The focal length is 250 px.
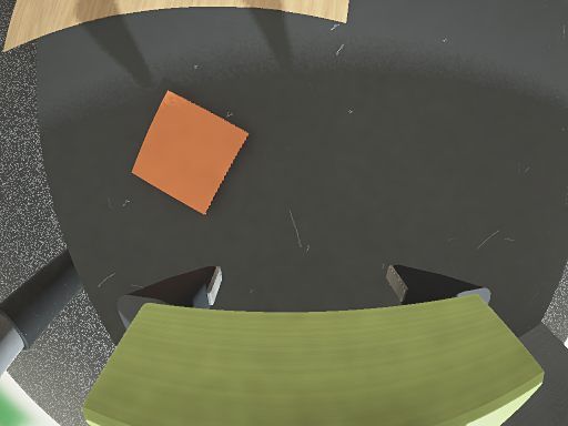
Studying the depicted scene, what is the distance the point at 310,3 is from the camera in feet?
0.421

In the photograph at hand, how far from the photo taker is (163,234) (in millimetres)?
179

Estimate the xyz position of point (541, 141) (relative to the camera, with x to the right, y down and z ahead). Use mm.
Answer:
(277, -77, 163)

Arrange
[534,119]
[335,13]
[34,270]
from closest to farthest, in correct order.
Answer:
[335,13] < [534,119] < [34,270]

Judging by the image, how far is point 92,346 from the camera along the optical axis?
3.885ft

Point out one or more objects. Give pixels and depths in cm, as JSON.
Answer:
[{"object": "tile", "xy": [188, 151], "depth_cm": 15.4}]

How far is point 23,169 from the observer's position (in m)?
0.793

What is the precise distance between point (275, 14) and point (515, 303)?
435mm

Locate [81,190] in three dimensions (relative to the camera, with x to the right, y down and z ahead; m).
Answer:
(-0.169, -0.019, 0.163)

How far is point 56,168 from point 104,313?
0.505 feet

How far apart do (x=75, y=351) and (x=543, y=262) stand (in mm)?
2337

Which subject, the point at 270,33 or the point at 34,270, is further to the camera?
the point at 34,270

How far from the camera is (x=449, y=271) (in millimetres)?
204

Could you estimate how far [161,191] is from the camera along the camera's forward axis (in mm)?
168

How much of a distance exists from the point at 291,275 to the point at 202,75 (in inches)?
6.28

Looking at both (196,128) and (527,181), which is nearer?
(196,128)

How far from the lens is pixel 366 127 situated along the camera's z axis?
0.160 metres

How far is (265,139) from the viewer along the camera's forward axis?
6.31 inches
